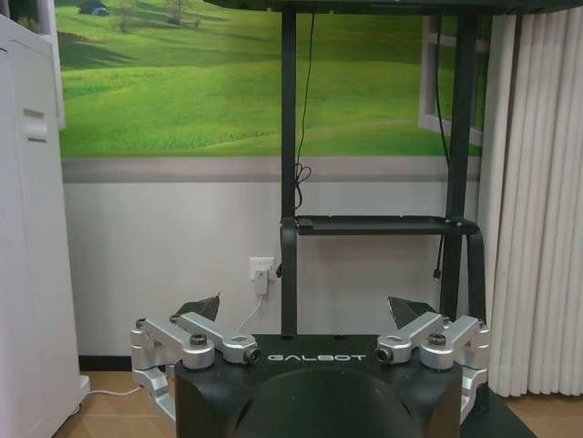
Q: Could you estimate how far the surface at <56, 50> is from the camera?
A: The camera sees the surface at <56, 50> at a depth of 1.131 metres.
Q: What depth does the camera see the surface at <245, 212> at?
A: The surface at <245, 212> sits 1.215 metres from the camera.
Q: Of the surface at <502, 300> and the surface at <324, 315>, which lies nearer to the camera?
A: Of the surface at <502, 300> and the surface at <324, 315>, the one in front from the camera's view is the surface at <502, 300>.
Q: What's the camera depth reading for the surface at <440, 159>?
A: The camera's distance to the surface at <440, 159> comes out to 1.184 metres.
